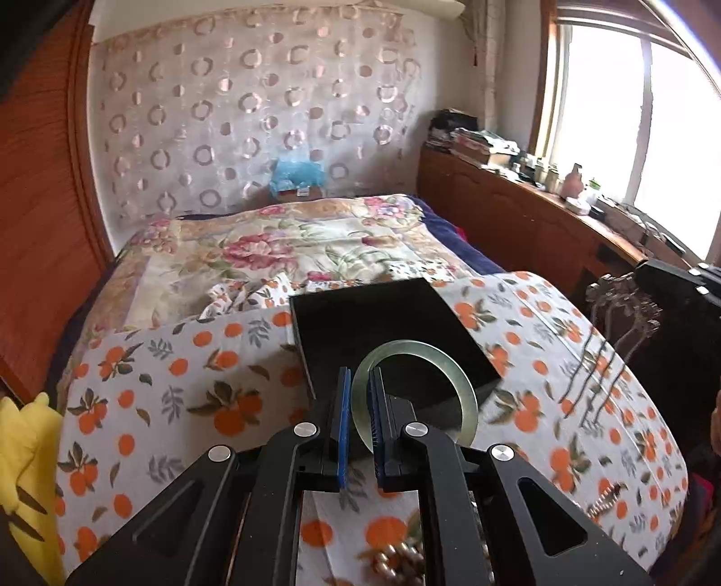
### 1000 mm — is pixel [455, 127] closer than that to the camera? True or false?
false

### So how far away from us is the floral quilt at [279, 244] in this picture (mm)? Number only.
984

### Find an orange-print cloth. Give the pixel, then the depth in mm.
[180, 388], 203 mm

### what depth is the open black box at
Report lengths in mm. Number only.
248

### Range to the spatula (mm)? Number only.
spatula not visible

